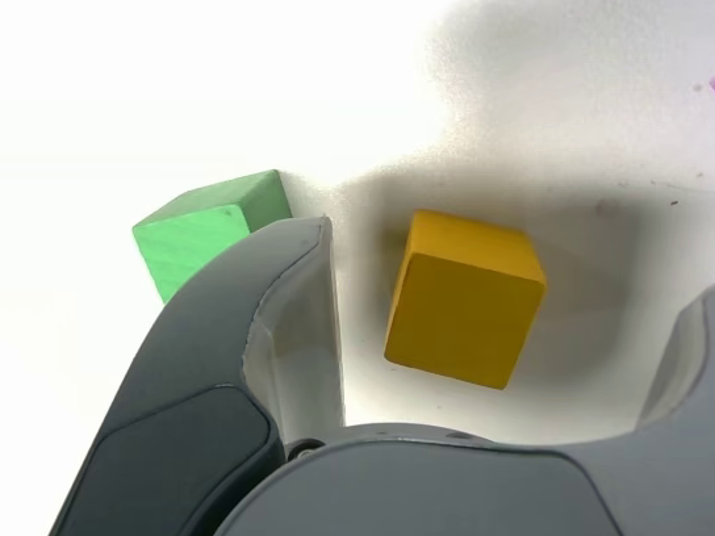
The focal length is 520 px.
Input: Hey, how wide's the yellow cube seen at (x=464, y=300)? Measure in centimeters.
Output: 4.1 centimeters
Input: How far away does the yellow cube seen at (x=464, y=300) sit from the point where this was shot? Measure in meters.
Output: 0.152 meters
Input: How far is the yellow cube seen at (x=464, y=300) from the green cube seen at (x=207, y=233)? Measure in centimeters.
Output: 8.1 centimeters
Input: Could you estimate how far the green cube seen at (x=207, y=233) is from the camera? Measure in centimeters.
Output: 15.9 centimeters
